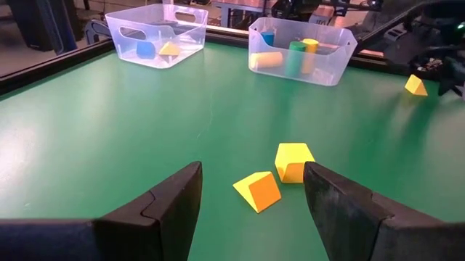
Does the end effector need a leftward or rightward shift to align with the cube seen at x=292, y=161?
Easy: right.
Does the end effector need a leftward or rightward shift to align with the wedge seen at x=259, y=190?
Easy: right.
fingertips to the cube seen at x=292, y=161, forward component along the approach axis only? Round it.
That'd be 11 centimetres.
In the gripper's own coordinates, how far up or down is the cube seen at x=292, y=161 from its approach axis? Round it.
Go 5 centimetres down.
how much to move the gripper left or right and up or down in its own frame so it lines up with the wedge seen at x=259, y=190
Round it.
It's 1 centimetre right and 7 centimetres down.
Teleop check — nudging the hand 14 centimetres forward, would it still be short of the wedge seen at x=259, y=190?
no
